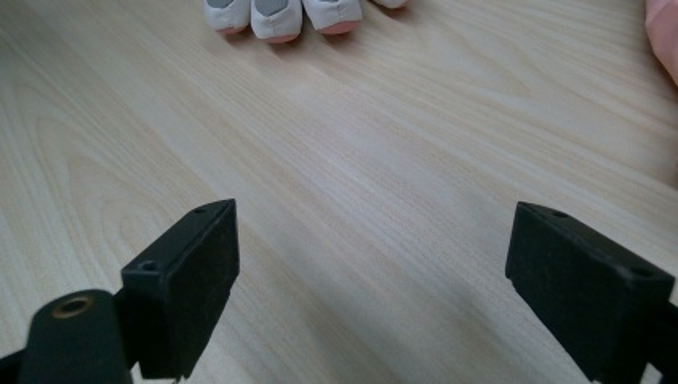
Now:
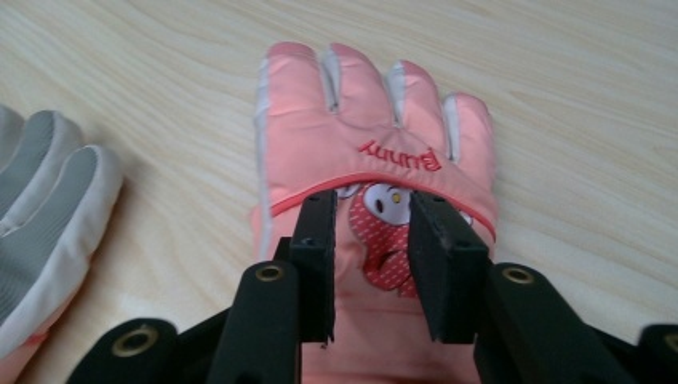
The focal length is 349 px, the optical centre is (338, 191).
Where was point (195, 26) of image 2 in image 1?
out of view
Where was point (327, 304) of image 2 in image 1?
on the gripper
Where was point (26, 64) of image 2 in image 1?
out of view
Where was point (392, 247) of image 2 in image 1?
out of view
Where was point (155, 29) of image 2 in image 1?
out of view
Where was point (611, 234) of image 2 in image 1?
out of view
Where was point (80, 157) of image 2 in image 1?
out of view
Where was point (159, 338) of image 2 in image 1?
on the gripper
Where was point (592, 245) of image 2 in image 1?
out of view
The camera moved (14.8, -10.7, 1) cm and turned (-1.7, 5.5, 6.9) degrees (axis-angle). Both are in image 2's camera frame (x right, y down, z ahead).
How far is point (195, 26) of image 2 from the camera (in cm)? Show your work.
Same point in image 1: out of view, so can't triangulate
Depth by eye ≈ 24.3 cm
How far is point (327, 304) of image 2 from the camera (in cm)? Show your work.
Same point in image 1: it moves with the camera, so can't triangulate
Depth by eye ≈ 7.4 cm
